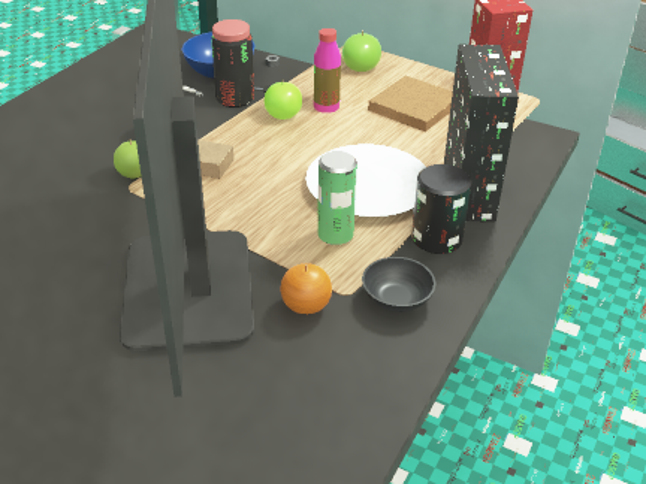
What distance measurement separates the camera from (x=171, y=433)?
89.9cm

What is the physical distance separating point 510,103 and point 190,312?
50.8cm

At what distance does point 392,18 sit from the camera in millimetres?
1778

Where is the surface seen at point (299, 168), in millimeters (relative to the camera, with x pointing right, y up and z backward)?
(-38, 122, -1306)

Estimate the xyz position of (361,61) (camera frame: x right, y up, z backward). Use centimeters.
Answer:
(7.4, 34.8, -152.6)

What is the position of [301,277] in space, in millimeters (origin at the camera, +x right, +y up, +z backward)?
(-28, -44, -1015)

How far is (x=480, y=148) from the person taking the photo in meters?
1.119

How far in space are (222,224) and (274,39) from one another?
3.020ft

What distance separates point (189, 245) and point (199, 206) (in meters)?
0.063

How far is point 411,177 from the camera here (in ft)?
4.176

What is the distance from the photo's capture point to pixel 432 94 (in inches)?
57.30

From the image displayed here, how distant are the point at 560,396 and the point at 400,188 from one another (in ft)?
3.650

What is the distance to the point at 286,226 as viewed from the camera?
3.894ft

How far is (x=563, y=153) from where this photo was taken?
4.442 feet

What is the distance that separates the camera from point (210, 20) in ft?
7.719

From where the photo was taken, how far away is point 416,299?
3.502 feet
